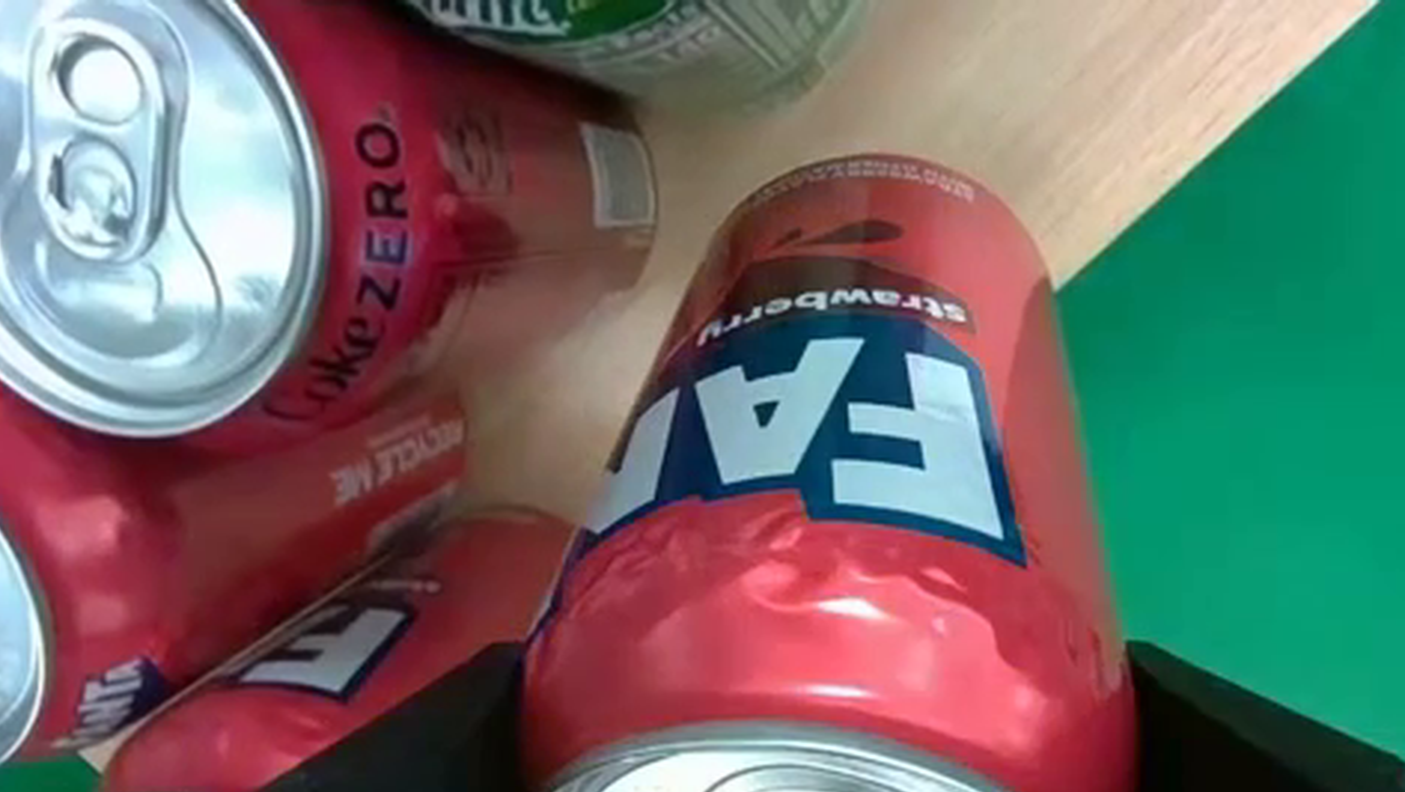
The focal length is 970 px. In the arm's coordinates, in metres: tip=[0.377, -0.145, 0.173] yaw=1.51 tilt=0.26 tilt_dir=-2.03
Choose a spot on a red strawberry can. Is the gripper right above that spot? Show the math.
Red strawberry can: pixel (826, 596)
Where the gripper would land: (839, 693)
Gap right in the picture: about 0.002 m
Gap up in the picture: about 0.018 m
Picture right, in the arm's axes = (cos(yaw), sin(yaw)) = (cos(1.51), sin(1.51)) = (0.061, 0.998)
Picture up, in the arm's axes = (-sin(yaw), cos(yaw)) = (-0.998, 0.061)
Move = gap right * picture right + gap up * picture up = 0.002 * (0.061, 0.998) + 0.018 * (-0.998, 0.061) = (-0.018, 0.003) m
Target = tip + move = (0.377, -0.145) + (-0.018, 0.003) = (0.359, -0.142) m
Length of the move = sqrt((-0.018)^2 + 0.003^2) = 0.018 m
Lined up (within 0.02 m)? 0.018 < 0.02, so yes
